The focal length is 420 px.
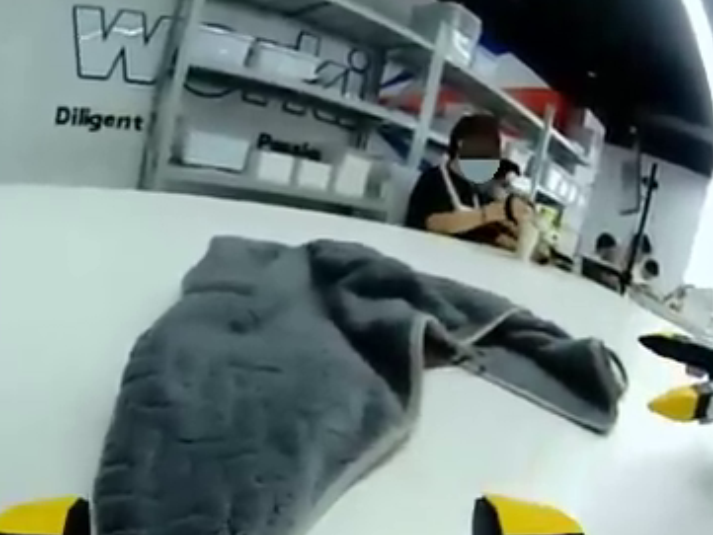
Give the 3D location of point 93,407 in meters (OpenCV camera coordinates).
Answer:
(-0.131, 0.069, 0.172)

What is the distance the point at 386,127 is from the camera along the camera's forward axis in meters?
3.160

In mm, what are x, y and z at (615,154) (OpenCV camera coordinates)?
(3864, -1735, 5171)

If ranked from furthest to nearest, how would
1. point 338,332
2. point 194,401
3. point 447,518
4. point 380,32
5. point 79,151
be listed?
point 380,32 > point 79,151 > point 338,332 > point 447,518 > point 194,401

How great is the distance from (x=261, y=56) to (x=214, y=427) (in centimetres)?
244.2

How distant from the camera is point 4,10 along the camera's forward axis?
53.19 inches

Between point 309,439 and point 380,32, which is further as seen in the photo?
point 380,32

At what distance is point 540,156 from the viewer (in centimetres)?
345.1

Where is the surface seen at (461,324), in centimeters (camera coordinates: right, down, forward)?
(10.3, 5.3, 39.6)

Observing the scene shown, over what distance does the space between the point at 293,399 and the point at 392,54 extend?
3240 mm

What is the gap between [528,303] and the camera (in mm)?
742

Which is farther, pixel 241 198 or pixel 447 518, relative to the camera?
pixel 241 198

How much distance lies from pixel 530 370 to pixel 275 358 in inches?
10.68

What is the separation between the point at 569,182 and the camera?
3.995 meters

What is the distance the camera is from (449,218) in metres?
1.553

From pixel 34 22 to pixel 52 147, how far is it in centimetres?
78.8

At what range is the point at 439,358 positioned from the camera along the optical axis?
0.362m

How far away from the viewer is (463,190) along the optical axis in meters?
1.711

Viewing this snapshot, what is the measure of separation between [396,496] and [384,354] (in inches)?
4.16

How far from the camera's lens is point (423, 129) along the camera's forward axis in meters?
2.528

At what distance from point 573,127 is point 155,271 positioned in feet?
17.887

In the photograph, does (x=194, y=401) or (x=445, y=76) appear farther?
(x=445, y=76)

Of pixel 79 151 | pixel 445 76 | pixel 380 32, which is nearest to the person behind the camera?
pixel 79 151
